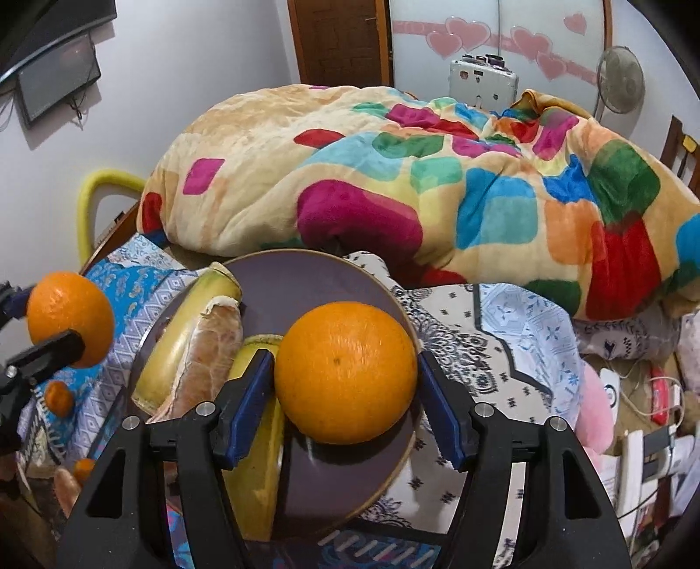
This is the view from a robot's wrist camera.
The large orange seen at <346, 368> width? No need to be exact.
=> 0.06 meters.
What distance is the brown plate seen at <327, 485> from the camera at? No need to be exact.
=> 0.10 meters.
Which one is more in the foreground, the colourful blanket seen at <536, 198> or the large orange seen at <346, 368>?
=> The large orange.
